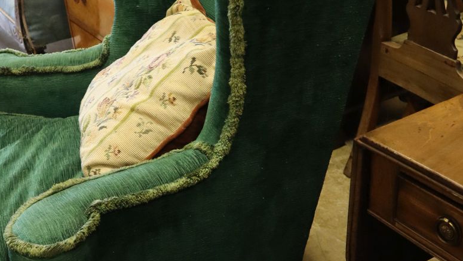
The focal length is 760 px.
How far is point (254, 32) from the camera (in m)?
1.239
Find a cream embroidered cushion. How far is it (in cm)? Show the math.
Location: (149, 90)
Edge pixels: (85, 175), (205, 15)
Size in pixels = √((205 − 85)² + (175 − 15)²) = 200 px
Real size ≈ 38.6 cm
Distance = focal length × real size ÷ size in pixels = 760 × 38.6 ÷ 200 = 146.7 cm
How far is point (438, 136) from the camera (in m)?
1.105
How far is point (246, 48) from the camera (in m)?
1.247
